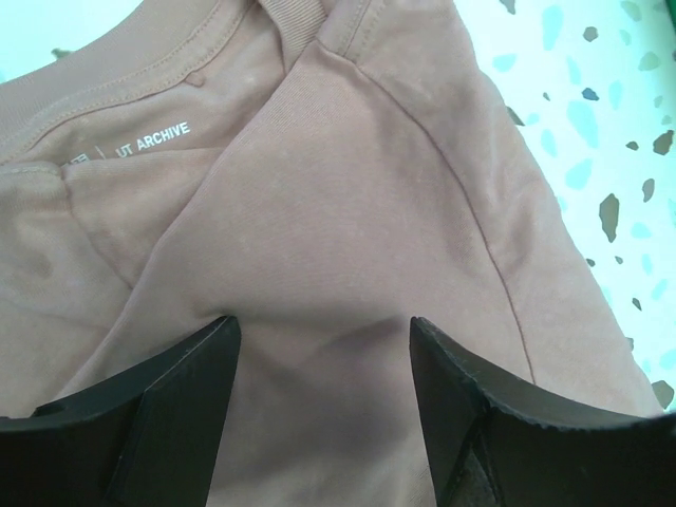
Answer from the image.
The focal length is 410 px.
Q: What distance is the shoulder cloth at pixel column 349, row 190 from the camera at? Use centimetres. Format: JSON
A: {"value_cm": 15.4}
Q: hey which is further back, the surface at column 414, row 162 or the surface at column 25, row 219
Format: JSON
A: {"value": "surface at column 414, row 162"}
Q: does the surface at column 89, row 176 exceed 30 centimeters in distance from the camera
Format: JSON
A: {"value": false}
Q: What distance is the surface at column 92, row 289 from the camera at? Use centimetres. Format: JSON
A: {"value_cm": 13.3}
